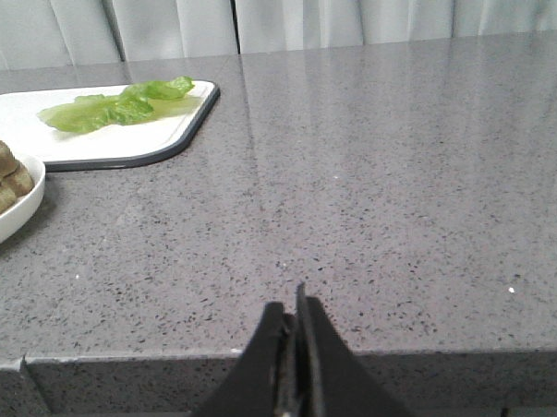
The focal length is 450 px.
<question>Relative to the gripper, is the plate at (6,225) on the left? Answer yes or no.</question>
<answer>yes</answer>
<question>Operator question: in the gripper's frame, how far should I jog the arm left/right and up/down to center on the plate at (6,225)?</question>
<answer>The sideways and vertical offset from the gripper's axis to the plate at (6,225) is 17.8 cm left and 3.8 cm down.</answer>
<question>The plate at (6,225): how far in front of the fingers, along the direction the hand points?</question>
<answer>Ignoring sideways offset, the plate at (6,225) is ahead of the fingertips along the tool axis by 16.5 cm.</answer>
